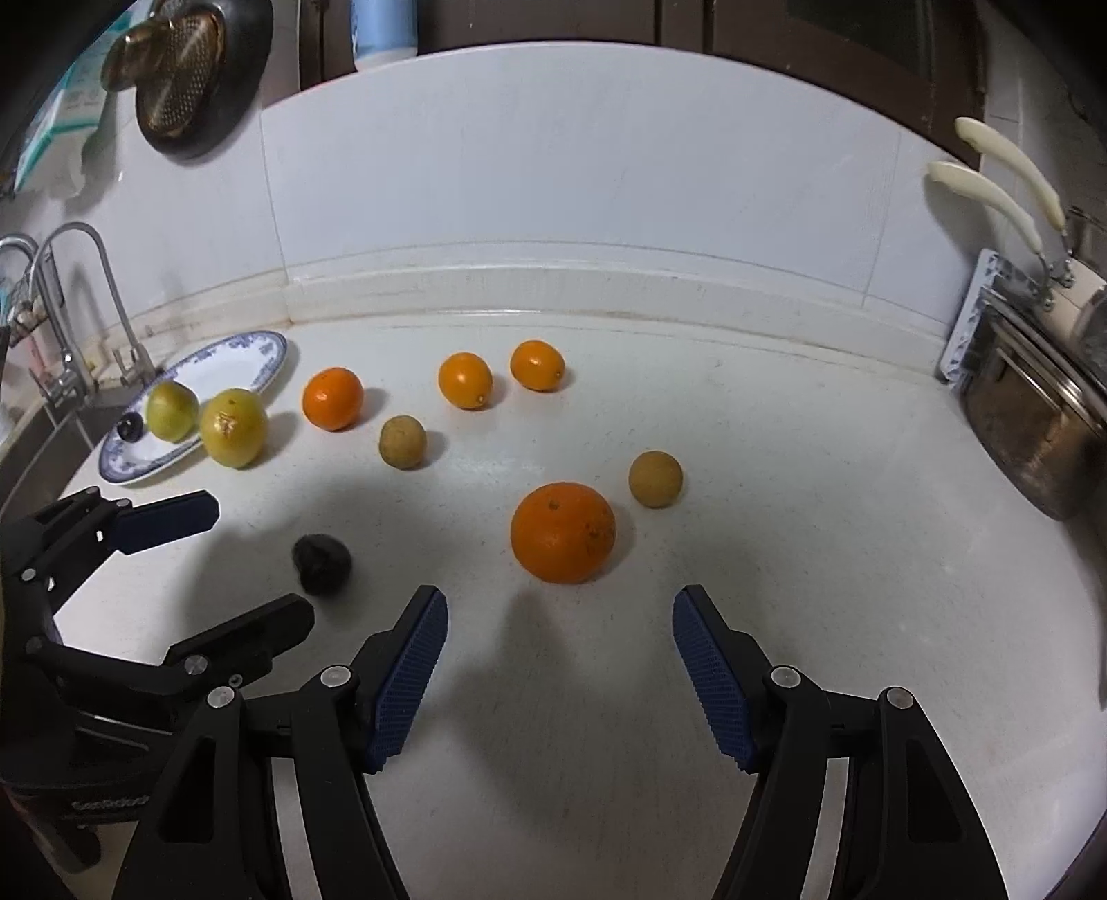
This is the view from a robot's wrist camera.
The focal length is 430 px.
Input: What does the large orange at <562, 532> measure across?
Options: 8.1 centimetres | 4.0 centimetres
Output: 4.0 centimetres
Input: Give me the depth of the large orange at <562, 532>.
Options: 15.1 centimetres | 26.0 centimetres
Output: 15.1 centimetres
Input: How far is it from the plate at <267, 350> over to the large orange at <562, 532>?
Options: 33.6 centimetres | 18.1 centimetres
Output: 33.6 centimetres
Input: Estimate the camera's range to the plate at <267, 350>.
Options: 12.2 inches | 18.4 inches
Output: 12.2 inches
